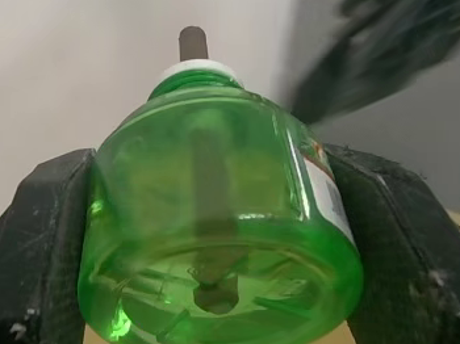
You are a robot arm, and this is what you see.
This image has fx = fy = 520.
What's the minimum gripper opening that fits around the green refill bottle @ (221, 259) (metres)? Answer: 0.046 metres.
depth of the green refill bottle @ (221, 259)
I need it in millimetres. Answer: 74 millimetres.
